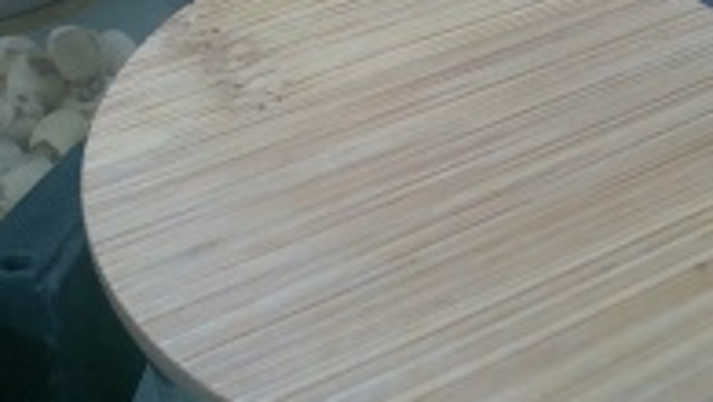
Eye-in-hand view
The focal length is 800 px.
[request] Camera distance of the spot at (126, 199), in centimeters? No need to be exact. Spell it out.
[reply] six centimetres
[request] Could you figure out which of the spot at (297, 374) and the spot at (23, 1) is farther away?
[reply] the spot at (23, 1)
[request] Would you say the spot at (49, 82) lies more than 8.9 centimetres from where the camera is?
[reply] yes
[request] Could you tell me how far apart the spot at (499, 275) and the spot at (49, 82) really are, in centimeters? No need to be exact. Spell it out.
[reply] eight centimetres
